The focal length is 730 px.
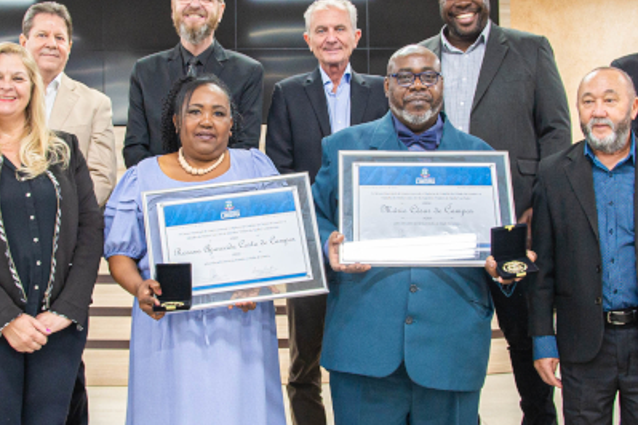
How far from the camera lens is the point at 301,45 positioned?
7.40 meters

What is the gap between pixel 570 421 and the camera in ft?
7.50

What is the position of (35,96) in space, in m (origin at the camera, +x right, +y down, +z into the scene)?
(-0.87, -0.36, 2.22)

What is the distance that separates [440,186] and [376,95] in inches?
32.1

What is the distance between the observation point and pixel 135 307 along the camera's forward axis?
2.41 metres

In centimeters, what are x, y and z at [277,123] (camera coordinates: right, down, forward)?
(-16, -35, 284)

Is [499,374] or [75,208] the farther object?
[499,374]

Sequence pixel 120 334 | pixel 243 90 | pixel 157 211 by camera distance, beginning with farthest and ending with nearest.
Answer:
pixel 120 334, pixel 243 90, pixel 157 211

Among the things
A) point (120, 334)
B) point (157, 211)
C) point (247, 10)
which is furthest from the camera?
point (247, 10)

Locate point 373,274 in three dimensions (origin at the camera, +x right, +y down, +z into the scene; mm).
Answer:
(158, 181, 2176)

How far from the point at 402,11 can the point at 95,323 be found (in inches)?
179

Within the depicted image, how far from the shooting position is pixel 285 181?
2121 millimetres

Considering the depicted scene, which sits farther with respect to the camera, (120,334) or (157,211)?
(120,334)

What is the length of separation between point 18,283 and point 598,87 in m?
1.81

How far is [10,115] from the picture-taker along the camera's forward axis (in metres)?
2.20

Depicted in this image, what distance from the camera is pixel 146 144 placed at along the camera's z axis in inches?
108

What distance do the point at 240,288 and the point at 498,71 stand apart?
4.00ft

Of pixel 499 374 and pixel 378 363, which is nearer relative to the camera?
pixel 378 363

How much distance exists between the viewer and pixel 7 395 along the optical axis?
210cm

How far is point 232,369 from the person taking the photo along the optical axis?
2177 mm

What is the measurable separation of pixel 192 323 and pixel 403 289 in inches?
24.8

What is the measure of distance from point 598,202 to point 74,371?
1679 mm

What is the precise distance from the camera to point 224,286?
6.83 feet
